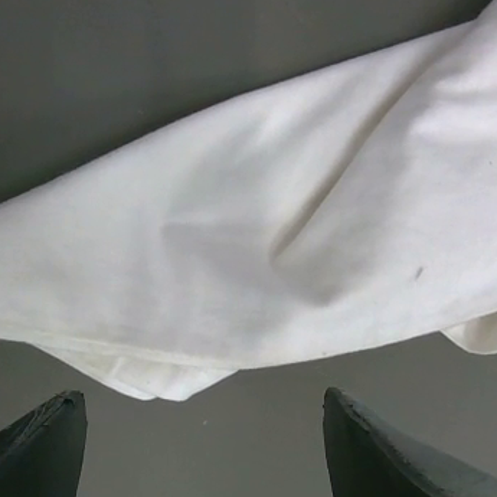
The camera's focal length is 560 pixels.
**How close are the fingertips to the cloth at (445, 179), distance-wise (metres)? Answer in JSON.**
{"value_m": 0.129}

